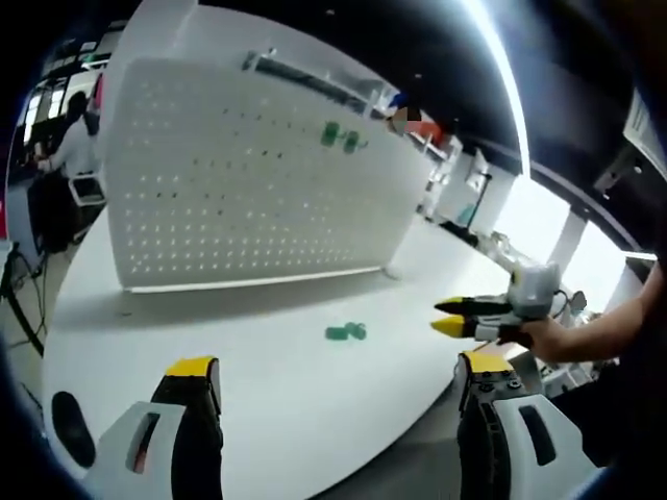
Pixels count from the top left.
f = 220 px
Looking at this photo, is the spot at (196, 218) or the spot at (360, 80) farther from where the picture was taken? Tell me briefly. The spot at (360, 80).
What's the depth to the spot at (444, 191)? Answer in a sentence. The camera is 4.72m from the spot at (444, 191).
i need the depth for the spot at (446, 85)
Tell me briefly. Somewhere near 2.30m.
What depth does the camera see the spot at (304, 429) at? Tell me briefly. Depth: 0.22m.
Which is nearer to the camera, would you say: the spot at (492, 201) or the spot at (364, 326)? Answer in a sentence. The spot at (364, 326) sits closer.
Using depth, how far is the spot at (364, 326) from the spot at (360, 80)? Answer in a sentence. I get 3.46m.
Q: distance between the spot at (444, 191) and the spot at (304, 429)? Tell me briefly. 5.49m or so.
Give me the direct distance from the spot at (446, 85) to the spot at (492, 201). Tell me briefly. Estimated: 3.07m.
